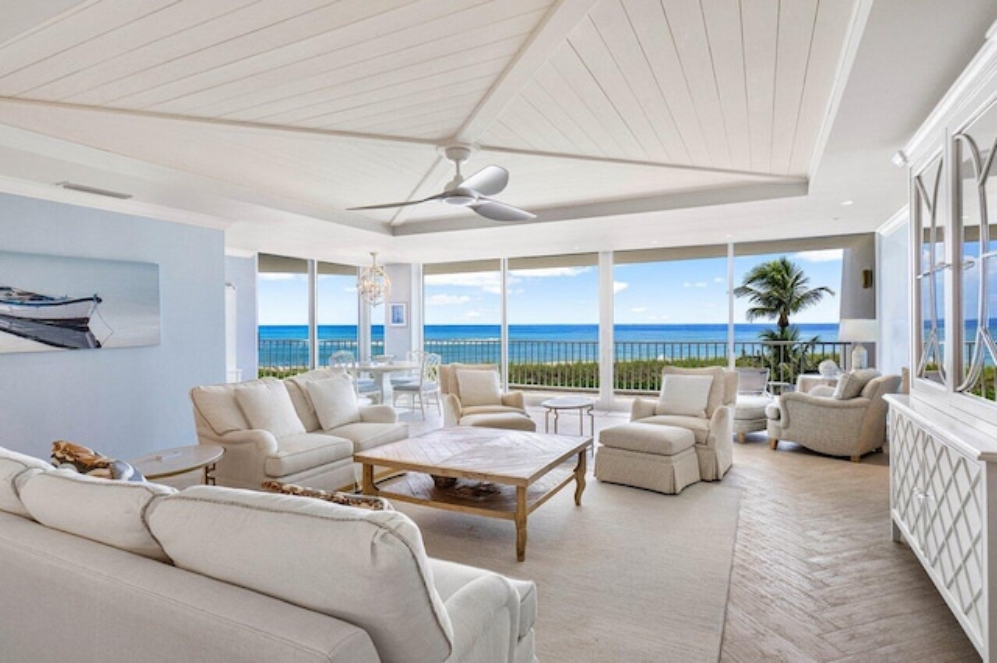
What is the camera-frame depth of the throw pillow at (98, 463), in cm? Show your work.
Edge pixels: (51, 450), (145, 478)
True size across the view ≈ 37.7 cm
Size in pixels = sqrt((145 - 51)^2 + (478 - 450)^2) = 98 px
Focal length ≈ 570 px
Distance = focal length * true size / size in pixels = 570 * 37.7 / 98 = 219.3 cm
